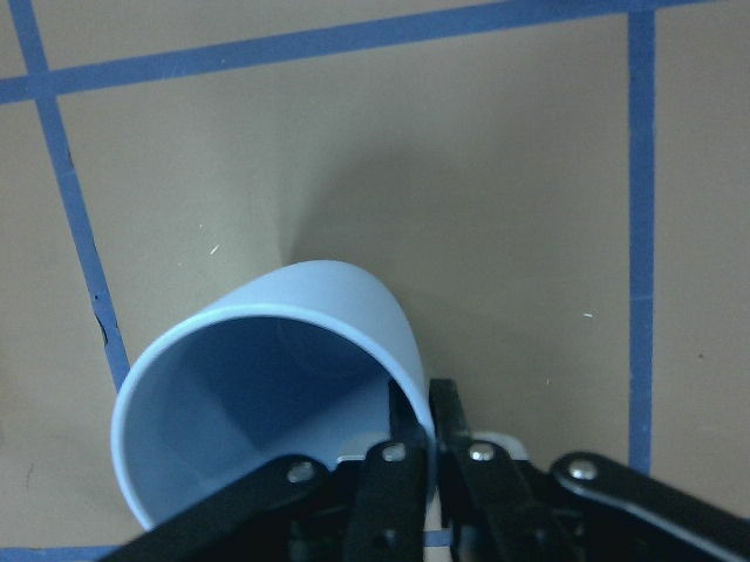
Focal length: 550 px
Ignoring left-right and up-down, how far ahead of the fingers along the gripper's axis is the cup at (293, 340) in centimeters? Round it.
8
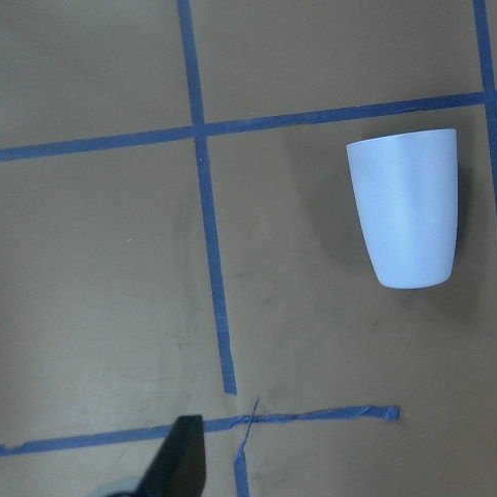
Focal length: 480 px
Ignoring left-right and up-down, how far ahead of the fingers along the gripper's axis is the cup at (405, 207) in centimeters? Round it.
17
